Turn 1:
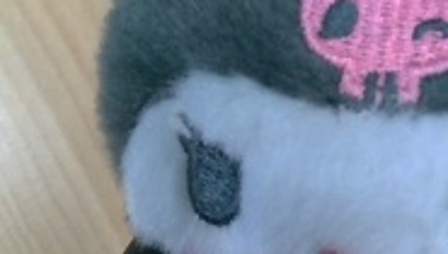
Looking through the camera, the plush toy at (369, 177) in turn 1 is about 59 mm away.
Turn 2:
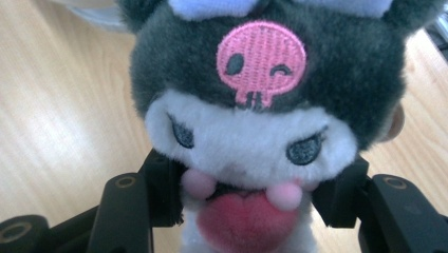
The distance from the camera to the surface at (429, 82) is 219 mm.
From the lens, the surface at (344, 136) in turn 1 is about 59 mm away.
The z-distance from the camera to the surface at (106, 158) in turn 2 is 210 mm.
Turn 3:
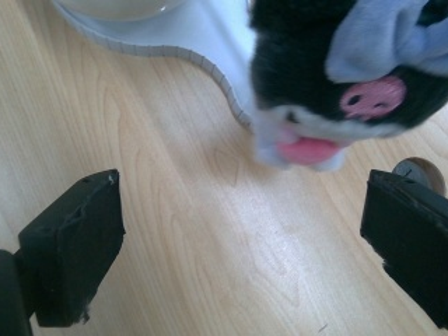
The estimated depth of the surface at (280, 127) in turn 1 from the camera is 61 mm.
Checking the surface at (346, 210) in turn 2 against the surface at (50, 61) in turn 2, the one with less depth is the surface at (346, 210) in turn 2.
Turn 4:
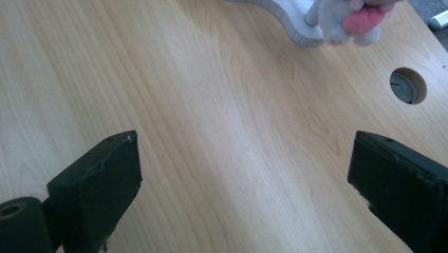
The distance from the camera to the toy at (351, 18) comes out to 192 mm.
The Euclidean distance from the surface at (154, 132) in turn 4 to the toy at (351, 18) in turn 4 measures 207 mm.
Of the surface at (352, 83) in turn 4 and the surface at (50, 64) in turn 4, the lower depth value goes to the surface at (50, 64) in turn 4.
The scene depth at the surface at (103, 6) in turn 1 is 257 mm.
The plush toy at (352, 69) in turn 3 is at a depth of 101 mm.
